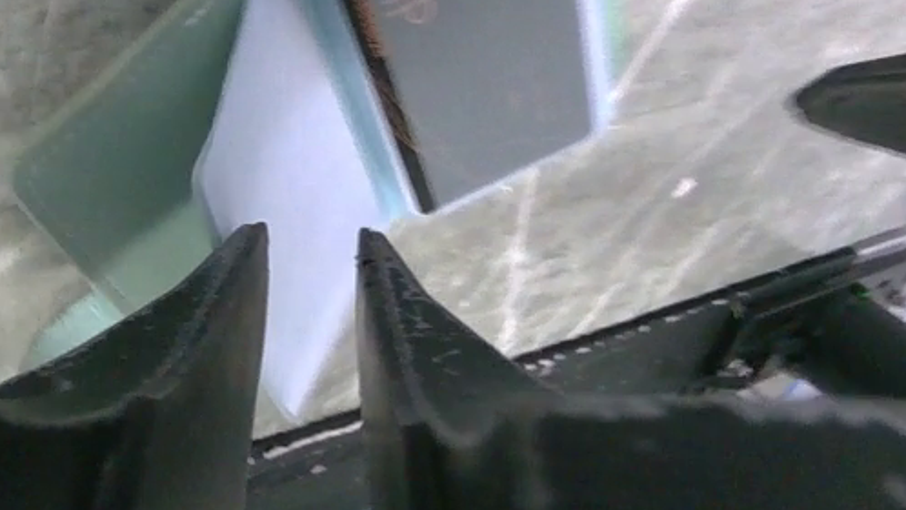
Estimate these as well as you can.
The pale light blue credit card at pixel 293,173 stays put; if you carried the dark credit card at pixel 493,28 there, would you move it right or left across the image?
Answer: left
Picture-wise, does getting the pale light blue credit card at pixel 293,173 to the dark credit card at pixel 493,28 require moving it down or up?
Answer: up
Moving the gripper 12 mm ahead, are its fingertips left short of the pale light blue credit card at pixel 293,173? Return a boolean.
Answer: true
